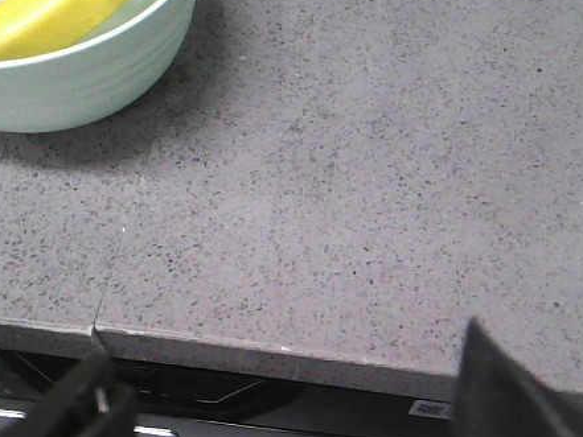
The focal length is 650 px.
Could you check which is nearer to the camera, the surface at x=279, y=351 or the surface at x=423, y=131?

the surface at x=279, y=351

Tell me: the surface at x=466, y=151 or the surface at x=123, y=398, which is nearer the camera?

the surface at x=123, y=398

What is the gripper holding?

Nothing, as far as can be seen

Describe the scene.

A speckled grey stone-like countertop fills most of the view, with a pale green bowl holding something yellow at the top left. Below the counter's front edge is a dark, shiny area. Blurry dark gripper fingers show at the bottom left and bottom right.

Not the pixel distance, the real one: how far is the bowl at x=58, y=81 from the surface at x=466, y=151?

around 22.8 cm

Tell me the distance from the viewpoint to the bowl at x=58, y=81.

around 29.9 cm

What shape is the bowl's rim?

Round and curved

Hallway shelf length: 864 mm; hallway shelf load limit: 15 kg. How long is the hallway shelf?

864 mm

